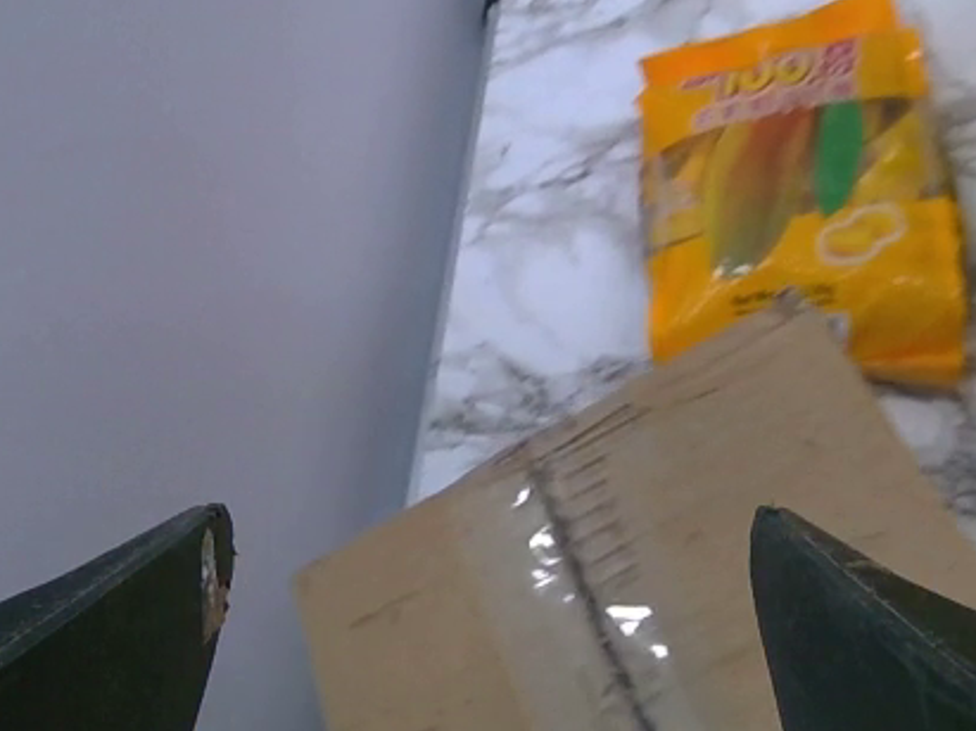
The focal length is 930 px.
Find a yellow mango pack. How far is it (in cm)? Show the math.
Position in the image: (791, 162)
Endpoints: (642, 202), (948, 185)
Apparent size = √((948 - 642)² + (202 - 185)²) = 306 px
True size ≈ 13.1 cm
Distance = focal length × true size / apparent size = 930 × 13.1 / 306 = 39.8 cm
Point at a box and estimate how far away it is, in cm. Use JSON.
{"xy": [537, 649], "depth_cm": 25.8}
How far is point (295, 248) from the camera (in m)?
0.474
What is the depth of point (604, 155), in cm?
52.9
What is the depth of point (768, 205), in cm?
40.0
